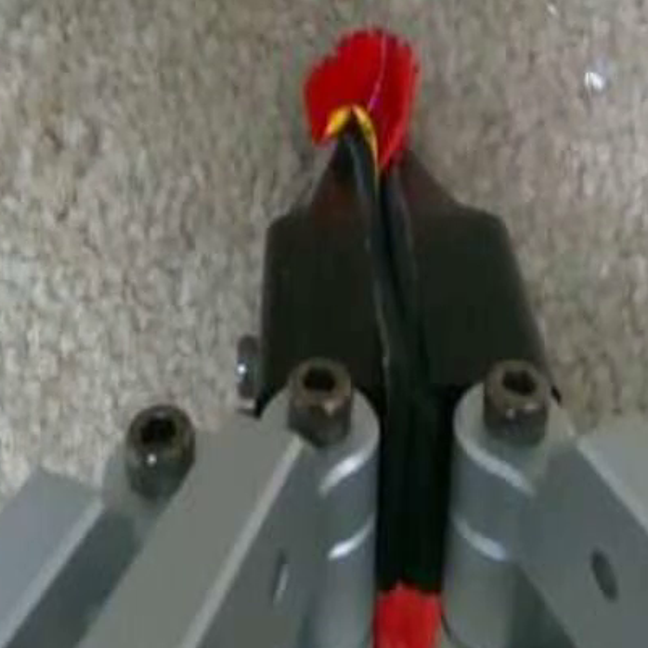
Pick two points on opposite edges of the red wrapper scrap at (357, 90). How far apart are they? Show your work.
Physical size ~ 1.7 cm
Endpoints: (308, 71), (410, 111)
Size in the image = sqrt((410 - 308)**2 + (111 - 71)**2) = 110 px
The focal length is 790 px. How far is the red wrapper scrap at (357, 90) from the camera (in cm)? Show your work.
Depth = focal length * physical size / size in the image = 790 * 1.7 / 110 = 12.2 cm
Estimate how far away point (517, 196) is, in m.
0.13
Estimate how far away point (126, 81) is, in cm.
13.4
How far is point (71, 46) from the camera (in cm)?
13.5
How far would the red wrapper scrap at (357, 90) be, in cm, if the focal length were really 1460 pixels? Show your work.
Depth = focal length * physical size / size in the image = 1460 * 1.7 / 110 = 22.6 cm
